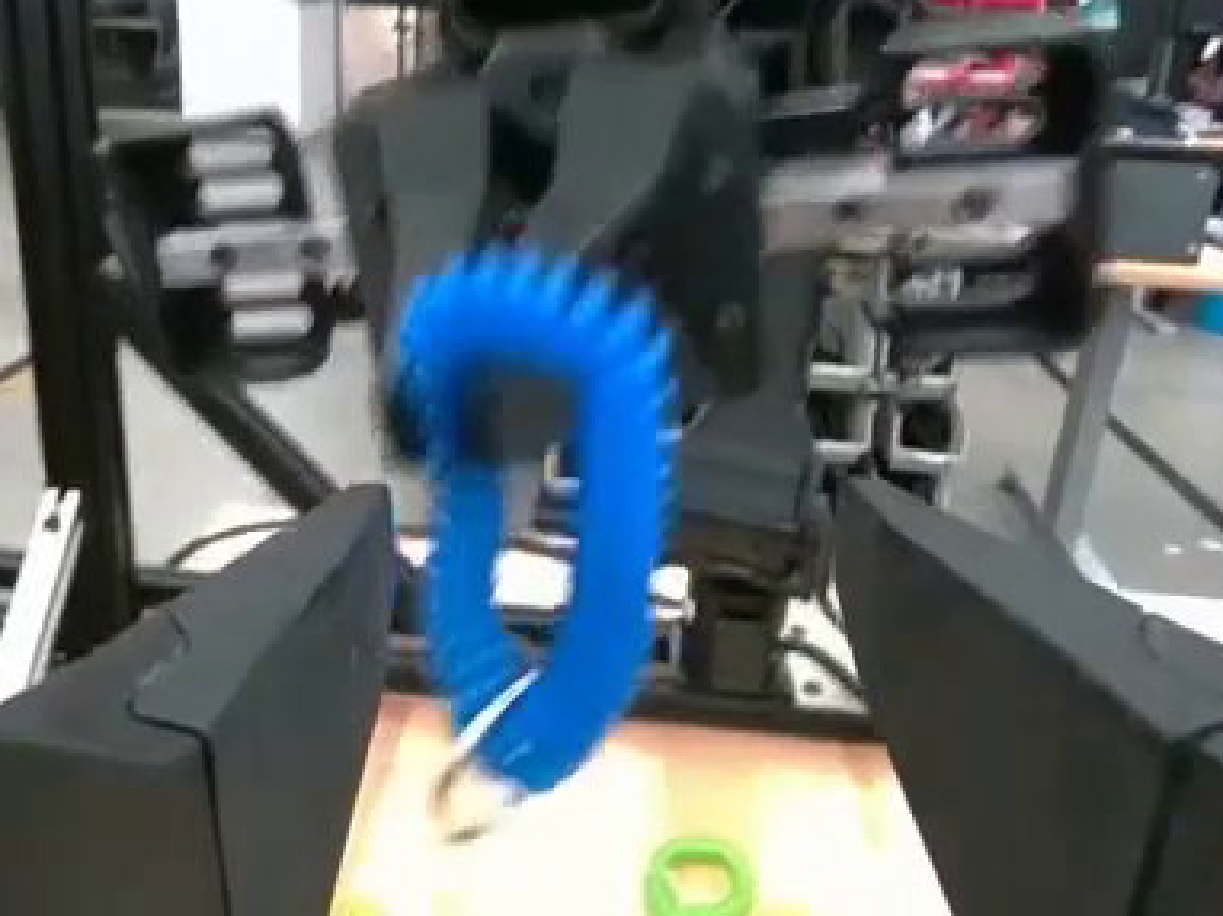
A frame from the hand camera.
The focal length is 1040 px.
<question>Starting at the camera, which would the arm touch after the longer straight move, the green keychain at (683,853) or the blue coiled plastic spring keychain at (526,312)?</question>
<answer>the green keychain</answer>
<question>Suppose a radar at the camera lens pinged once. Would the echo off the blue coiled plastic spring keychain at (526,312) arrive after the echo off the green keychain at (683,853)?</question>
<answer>no</answer>
